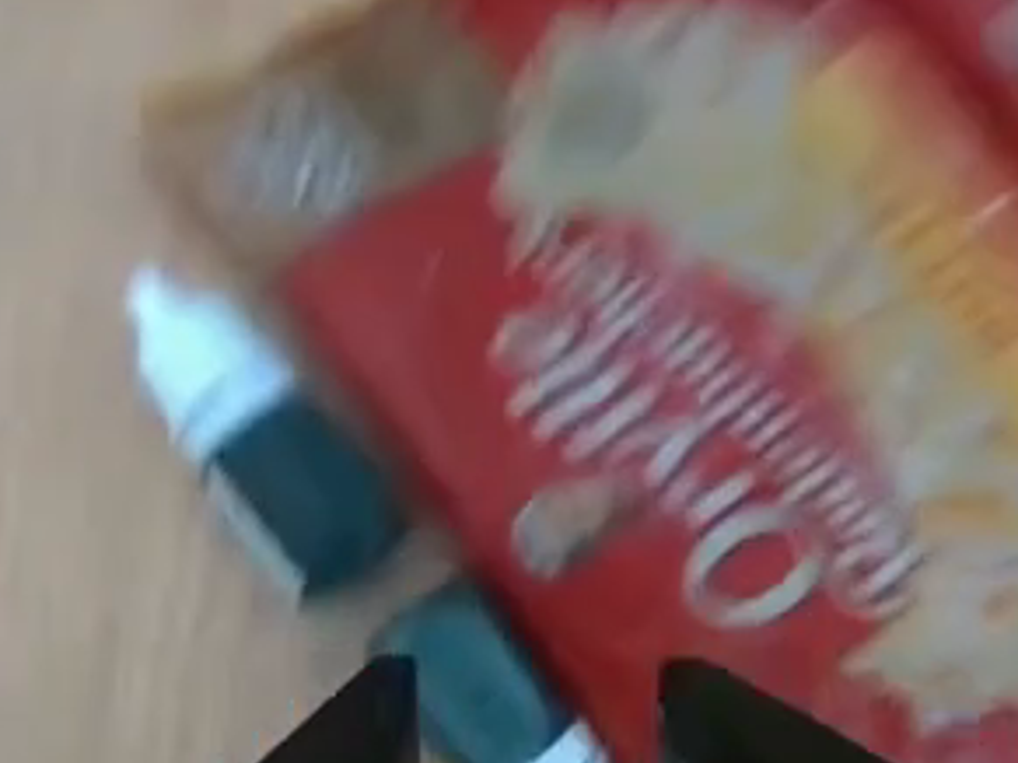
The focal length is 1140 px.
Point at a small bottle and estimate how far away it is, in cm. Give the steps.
Pixel: (292, 474)
Opposite edges: (129, 287), (367, 572)
Span in pixels = √((367 - 129)² + (572 - 287)²) = 371 px
Physical span ≈ 5.0 cm
Distance from the camera = focal length · physical span / span in pixels = 1140 · 5.0 / 371 = 15.4 cm
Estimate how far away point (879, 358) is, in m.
0.163
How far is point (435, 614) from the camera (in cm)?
14.6
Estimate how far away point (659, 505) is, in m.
0.153
